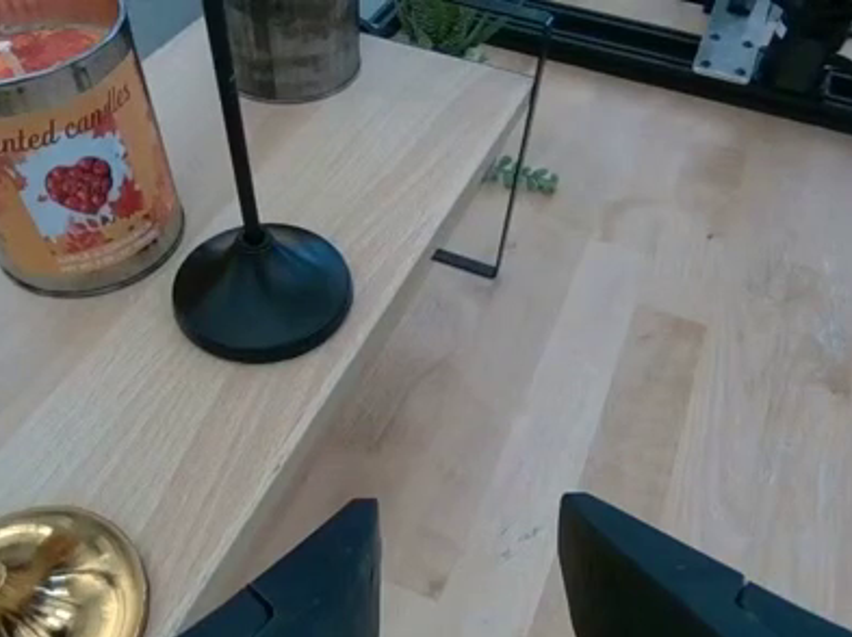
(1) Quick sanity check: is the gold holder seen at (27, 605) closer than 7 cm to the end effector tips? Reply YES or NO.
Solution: NO.
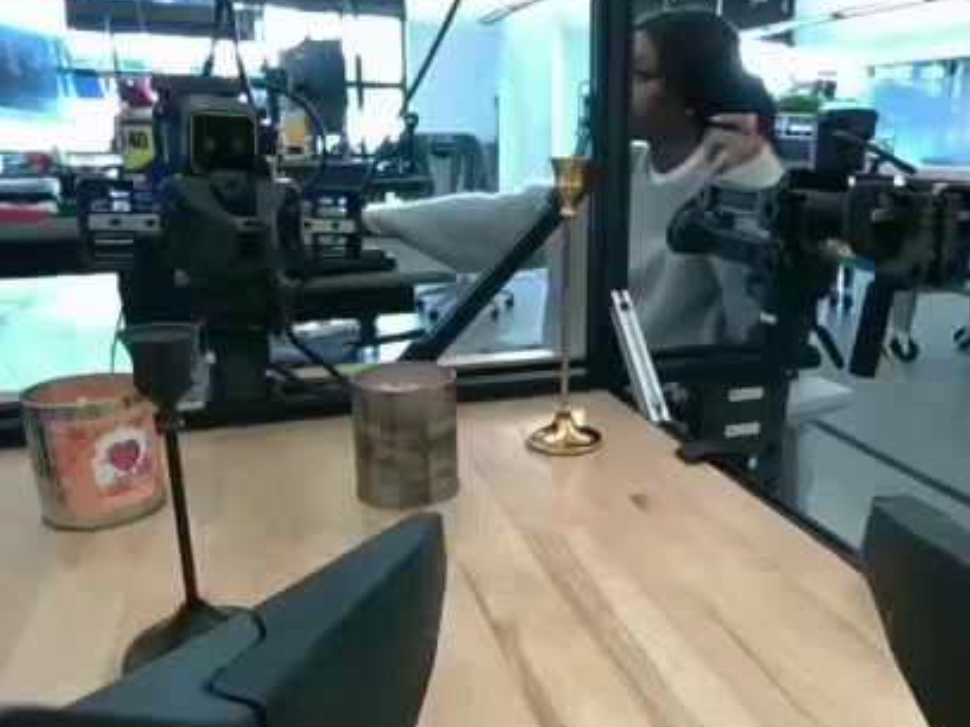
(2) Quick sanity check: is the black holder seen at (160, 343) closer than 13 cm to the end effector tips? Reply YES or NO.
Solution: NO.
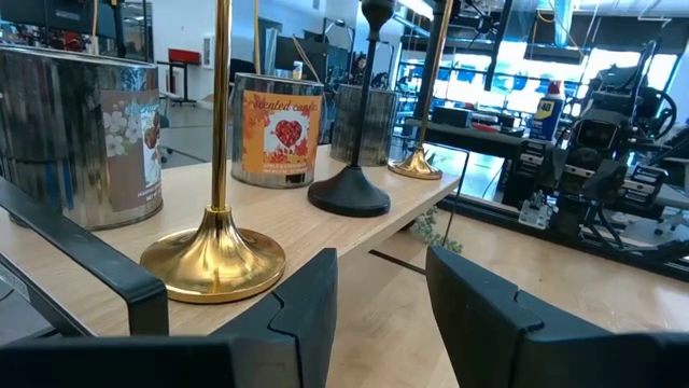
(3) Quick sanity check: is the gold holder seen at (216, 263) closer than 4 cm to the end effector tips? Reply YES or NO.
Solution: NO.
